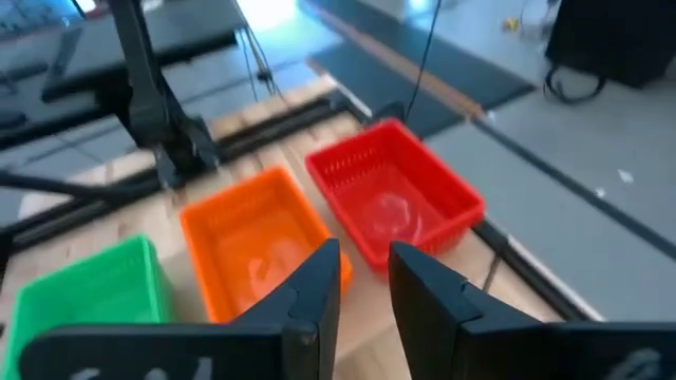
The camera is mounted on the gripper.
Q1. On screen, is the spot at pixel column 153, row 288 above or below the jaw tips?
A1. below

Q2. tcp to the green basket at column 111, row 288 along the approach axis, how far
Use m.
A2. approximately 0.186 m

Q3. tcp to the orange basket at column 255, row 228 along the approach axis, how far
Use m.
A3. approximately 0.250 m

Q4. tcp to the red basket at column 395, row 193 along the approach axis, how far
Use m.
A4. approximately 0.278 m

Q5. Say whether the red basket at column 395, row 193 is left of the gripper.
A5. no

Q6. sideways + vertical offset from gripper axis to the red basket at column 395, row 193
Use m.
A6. right 0.060 m / down 0.087 m

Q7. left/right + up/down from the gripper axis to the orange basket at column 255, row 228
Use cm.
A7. left 10.1 cm / down 11.8 cm

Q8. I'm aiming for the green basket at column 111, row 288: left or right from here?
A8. left

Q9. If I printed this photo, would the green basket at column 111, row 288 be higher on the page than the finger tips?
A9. no

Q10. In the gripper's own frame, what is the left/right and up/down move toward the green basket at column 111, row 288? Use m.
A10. left 0.233 m / down 0.153 m

